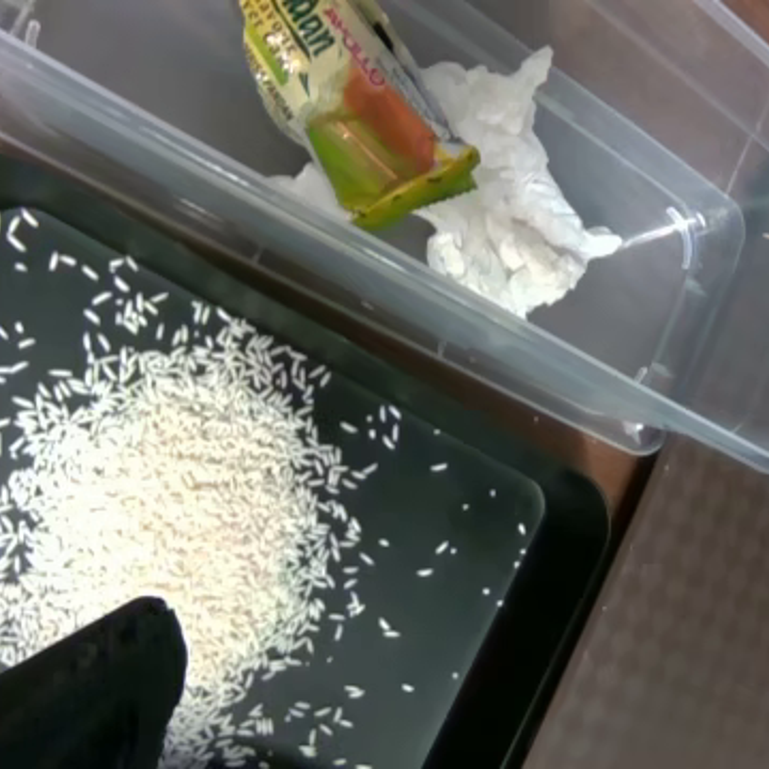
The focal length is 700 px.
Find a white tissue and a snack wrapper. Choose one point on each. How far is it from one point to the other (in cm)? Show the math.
White tissue: at (515, 246), depth: about 27.7 cm
Snack wrapper: at (332, 63), depth: about 22.3 cm
Gap in the image plane: about 7.9 cm
Depth gap = 27.7 - 22.3 = 5.4 cm
Total distance = sqrt(gap in the image plane^2 + depth gap^2) = sqrt(7.9^2 + 5.4^2) = 9.6 cm
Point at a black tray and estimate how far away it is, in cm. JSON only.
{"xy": [488, 703], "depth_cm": 31.2}
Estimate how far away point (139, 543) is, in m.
0.257
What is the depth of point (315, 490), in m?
0.282
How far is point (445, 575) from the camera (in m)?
0.305
